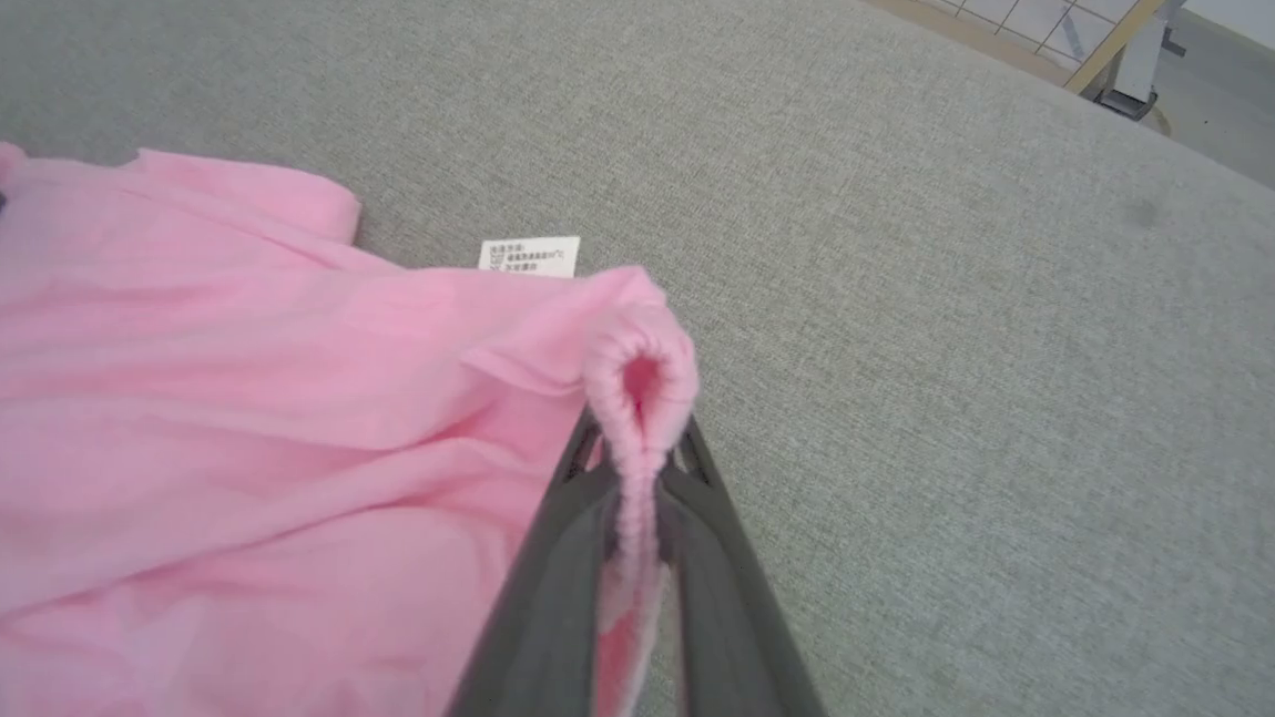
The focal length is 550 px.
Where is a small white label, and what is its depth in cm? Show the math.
Pixel: (530, 256)
Edge pixels: (479, 257), (577, 257)
Span in the image = 577 - 479 = 98 px
Physical span ~ 3.3 cm
Depth = focal length * physical span / span in the image = 550 * 3.3 / 98 = 18.5 cm
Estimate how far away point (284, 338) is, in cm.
16.2
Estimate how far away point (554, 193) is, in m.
0.195
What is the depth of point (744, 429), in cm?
16.1
